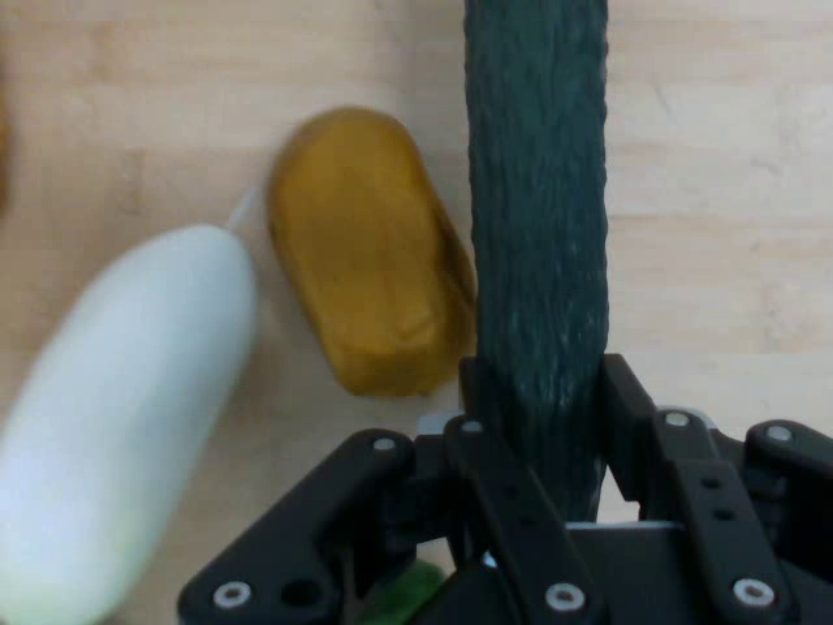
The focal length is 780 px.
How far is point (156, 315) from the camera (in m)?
0.229
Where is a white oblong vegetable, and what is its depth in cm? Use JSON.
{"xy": [125, 410], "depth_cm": 22.3}
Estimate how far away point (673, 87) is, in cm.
28.5
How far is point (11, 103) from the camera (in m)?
0.287
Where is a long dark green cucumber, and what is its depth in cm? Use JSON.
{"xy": [539, 233], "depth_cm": 17.9}
